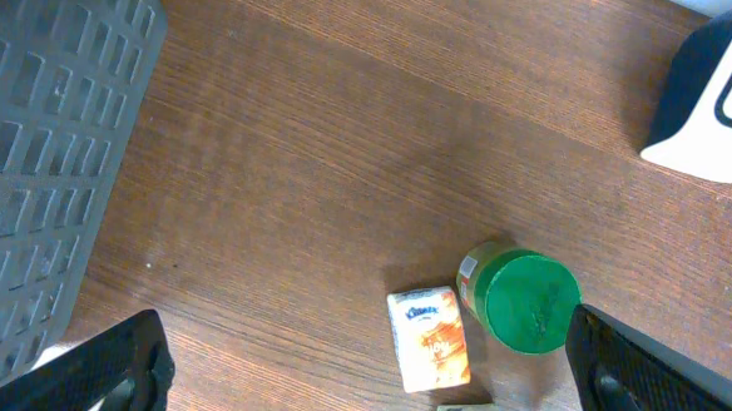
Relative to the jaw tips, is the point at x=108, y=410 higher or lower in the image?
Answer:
In the image, the point at x=108, y=410 appears lower than the jaw tips.
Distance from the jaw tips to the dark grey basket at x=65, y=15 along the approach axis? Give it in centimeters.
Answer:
Around 16.4 centimeters forward.
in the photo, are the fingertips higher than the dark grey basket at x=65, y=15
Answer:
No.
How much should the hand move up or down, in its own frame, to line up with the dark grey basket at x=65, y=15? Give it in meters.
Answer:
Move the gripper 0.059 meters up.
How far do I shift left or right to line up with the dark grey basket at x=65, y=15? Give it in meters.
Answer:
It comes to 0.163 meters to the left.
